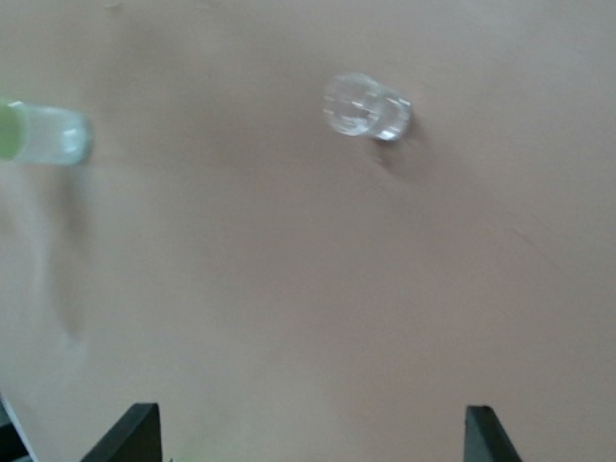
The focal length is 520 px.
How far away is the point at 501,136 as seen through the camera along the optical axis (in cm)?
39.7

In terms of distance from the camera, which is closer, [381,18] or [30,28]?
[381,18]

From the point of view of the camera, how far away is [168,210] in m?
0.629

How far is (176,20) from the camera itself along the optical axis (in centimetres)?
61.0

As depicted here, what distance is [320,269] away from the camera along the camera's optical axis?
0.504 meters

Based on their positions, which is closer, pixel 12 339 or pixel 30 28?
pixel 30 28

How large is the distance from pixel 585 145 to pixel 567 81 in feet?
0.164

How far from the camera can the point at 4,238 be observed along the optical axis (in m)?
0.855

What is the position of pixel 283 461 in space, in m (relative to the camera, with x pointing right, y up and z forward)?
(-0.024, -0.238, 0.540)

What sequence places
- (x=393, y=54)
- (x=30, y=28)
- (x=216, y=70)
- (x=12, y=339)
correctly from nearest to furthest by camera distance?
1. (x=393, y=54)
2. (x=216, y=70)
3. (x=30, y=28)
4. (x=12, y=339)

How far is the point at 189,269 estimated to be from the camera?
61.1cm

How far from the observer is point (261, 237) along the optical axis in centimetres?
54.6

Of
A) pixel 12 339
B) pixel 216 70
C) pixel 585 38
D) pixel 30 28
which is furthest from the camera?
pixel 12 339

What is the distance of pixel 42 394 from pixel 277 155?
0.558 meters

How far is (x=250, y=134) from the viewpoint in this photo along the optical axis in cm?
55.0

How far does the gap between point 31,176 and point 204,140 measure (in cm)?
36.3

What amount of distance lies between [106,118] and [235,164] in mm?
235

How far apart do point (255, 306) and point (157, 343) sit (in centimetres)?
16.9

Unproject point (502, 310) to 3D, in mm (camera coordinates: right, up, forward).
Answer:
(155, -63, 401)

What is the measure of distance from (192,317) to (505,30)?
17.40 inches

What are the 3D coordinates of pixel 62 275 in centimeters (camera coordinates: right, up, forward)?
(-34.6, -6.3, 76.4)

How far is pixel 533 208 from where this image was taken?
15.13 inches
